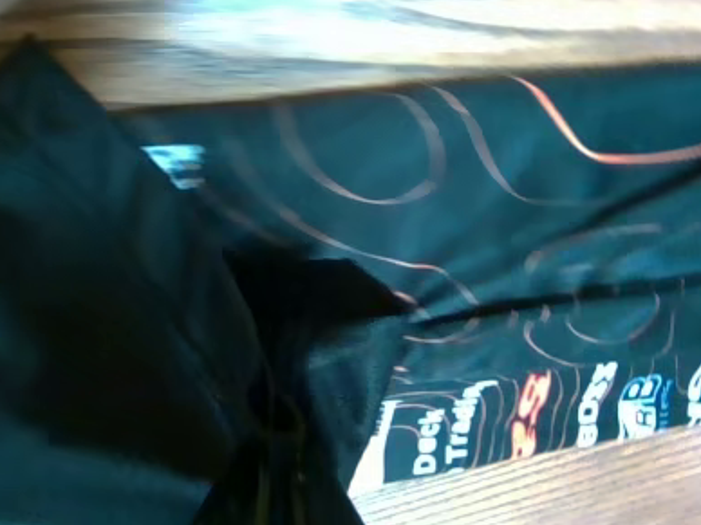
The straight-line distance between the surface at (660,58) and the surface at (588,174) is 4.3cm.
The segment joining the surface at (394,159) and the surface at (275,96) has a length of 3.5cm.
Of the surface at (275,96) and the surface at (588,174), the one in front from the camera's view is the surface at (275,96).
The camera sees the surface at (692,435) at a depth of 31.1cm.
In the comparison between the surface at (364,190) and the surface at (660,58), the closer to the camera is the surface at (364,190).
